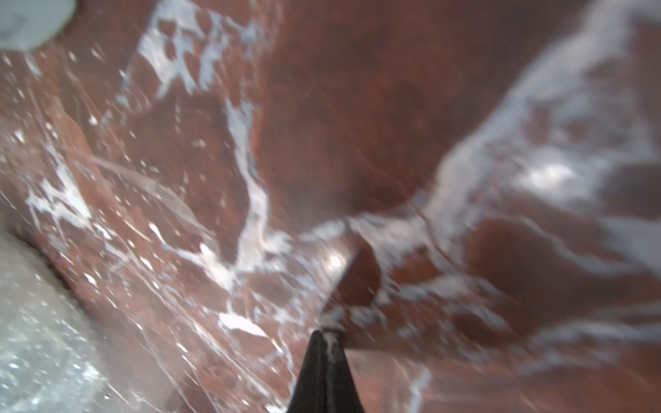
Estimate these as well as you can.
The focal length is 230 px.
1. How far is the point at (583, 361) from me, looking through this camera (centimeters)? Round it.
It's about 6cm away.
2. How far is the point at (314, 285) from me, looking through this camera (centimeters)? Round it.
It's about 9cm away.
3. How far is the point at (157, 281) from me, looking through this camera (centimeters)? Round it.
It's about 13cm away.
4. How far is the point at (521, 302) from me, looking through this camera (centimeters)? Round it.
It's about 6cm away.
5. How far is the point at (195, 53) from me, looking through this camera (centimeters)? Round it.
It's about 7cm away.
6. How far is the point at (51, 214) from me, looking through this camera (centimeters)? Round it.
It's about 15cm away.
